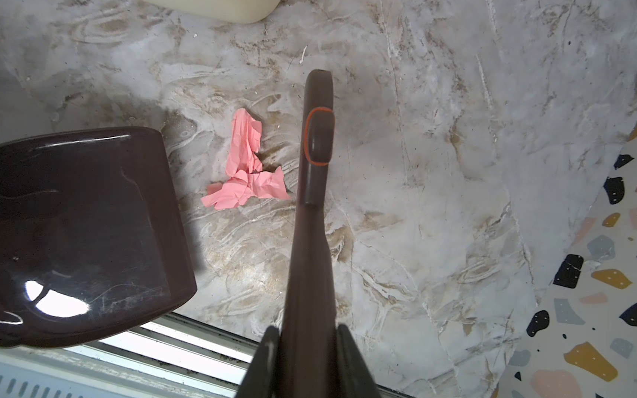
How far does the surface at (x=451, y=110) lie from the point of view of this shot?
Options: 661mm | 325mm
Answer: 325mm
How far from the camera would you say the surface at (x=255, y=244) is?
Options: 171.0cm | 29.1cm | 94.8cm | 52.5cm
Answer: 29.1cm
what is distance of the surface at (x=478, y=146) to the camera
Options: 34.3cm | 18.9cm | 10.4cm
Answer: 34.3cm
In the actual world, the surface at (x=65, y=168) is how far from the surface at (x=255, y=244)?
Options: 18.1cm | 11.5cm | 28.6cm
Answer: 18.1cm
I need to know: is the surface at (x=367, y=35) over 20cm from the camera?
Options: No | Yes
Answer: Yes
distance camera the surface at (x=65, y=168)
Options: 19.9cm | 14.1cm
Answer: 19.9cm
